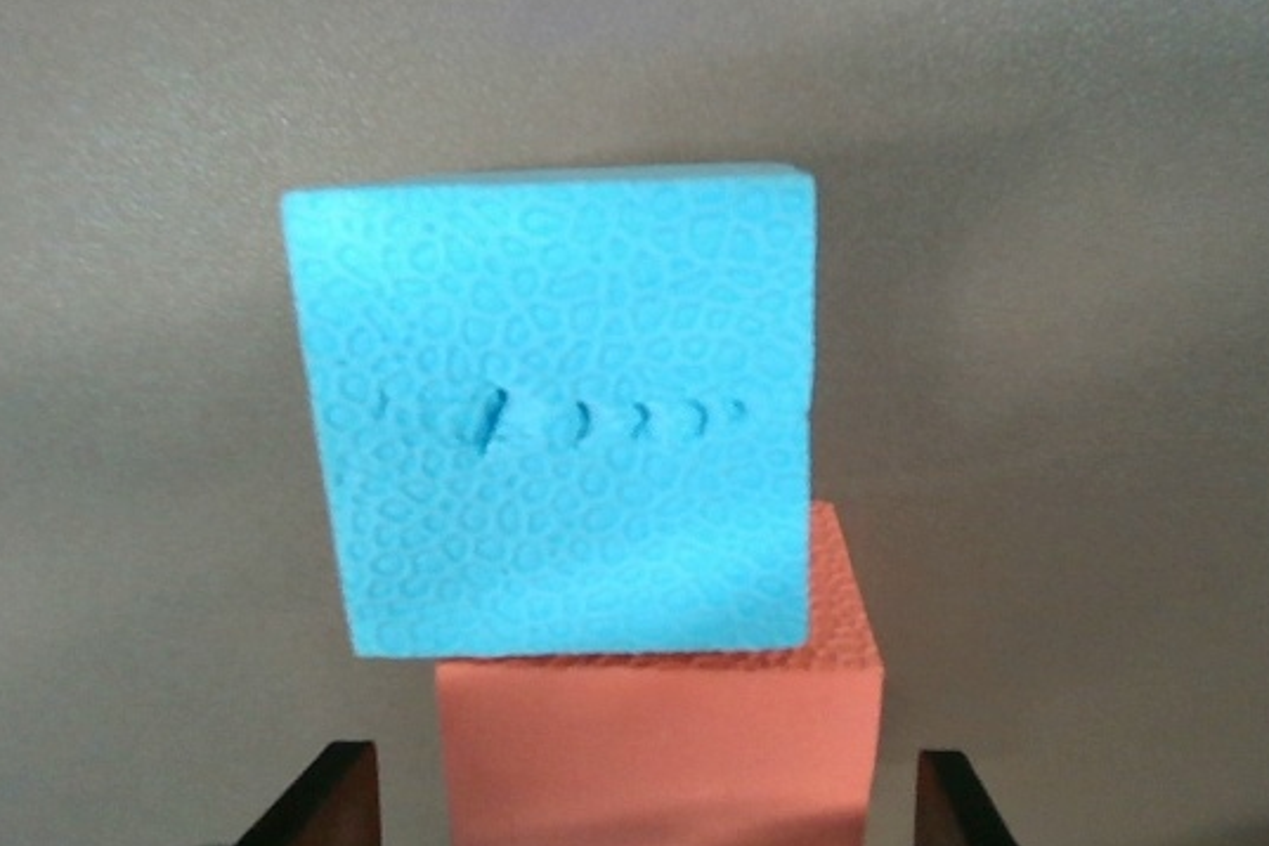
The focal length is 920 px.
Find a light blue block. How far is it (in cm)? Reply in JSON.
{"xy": [561, 362], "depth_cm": 10.6}
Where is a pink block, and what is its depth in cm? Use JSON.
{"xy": [660, 811], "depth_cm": 12.9}
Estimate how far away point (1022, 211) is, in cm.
15.9
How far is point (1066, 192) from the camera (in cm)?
15.8
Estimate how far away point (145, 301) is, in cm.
16.5
